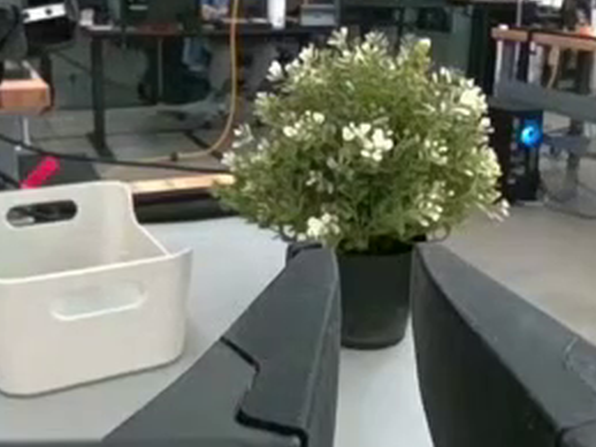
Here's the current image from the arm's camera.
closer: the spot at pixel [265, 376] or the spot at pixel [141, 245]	The spot at pixel [265, 376]
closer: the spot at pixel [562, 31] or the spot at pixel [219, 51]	The spot at pixel [562, 31]
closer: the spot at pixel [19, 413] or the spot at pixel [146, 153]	The spot at pixel [19, 413]
